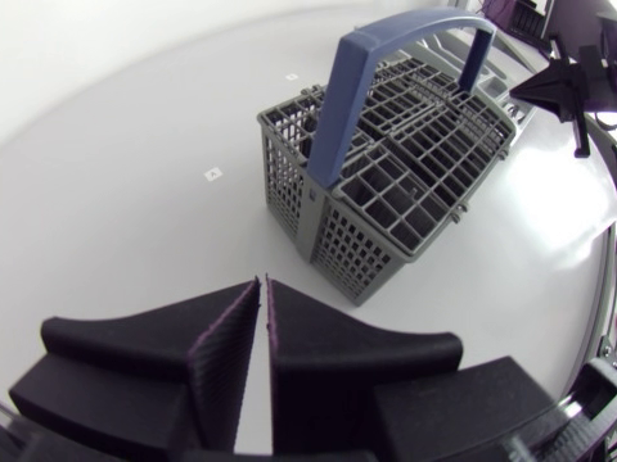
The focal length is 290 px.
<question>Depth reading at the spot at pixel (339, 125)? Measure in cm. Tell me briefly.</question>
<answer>Roughly 13.5 centimetres.</answer>
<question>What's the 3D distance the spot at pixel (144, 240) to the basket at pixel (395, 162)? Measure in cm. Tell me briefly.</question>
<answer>I get 24.8 centimetres.</answer>
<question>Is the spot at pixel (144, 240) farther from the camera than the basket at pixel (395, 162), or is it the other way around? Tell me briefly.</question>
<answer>The spot at pixel (144, 240), I'd say.</answer>
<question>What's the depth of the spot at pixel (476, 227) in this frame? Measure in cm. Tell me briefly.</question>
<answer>Approximately 31.7 centimetres.</answer>
